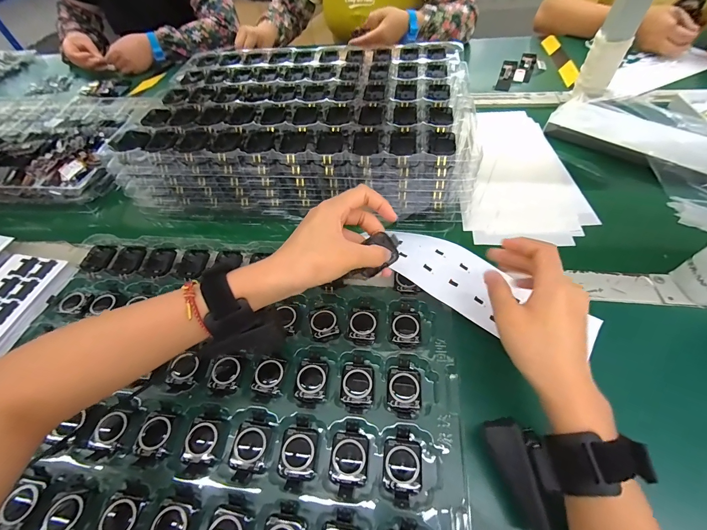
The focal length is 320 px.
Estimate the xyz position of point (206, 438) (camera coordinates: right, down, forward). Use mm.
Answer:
(-137, 163, 297)

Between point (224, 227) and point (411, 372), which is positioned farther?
point (224, 227)

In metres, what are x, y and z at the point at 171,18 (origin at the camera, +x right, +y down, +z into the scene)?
(-0.531, -0.723, 0.927)

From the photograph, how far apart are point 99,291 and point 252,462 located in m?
0.302

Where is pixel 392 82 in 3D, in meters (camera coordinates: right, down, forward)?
(0.060, -0.281, 0.488)

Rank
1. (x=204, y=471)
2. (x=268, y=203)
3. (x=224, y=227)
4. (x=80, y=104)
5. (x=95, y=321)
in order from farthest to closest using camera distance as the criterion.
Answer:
(x=80, y=104)
(x=224, y=227)
(x=268, y=203)
(x=204, y=471)
(x=95, y=321)

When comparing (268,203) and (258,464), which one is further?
(268,203)

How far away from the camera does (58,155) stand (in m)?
0.536

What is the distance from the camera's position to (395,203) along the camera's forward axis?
43.3cm

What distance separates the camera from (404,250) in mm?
385

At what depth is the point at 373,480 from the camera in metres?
0.272

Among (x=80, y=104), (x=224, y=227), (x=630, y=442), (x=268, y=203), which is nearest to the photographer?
(x=630, y=442)

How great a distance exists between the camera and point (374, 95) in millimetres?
473

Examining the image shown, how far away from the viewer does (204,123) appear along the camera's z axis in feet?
1.480

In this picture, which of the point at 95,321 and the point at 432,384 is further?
the point at 432,384

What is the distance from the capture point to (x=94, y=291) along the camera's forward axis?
0.406 m

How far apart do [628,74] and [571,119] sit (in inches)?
10.84

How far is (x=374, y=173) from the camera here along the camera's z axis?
1.322ft

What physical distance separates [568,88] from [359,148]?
53.4 centimetres

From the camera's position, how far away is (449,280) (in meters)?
0.362

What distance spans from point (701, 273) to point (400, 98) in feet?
1.353

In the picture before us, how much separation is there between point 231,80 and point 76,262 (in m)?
0.368

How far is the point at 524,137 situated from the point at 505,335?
44.7cm
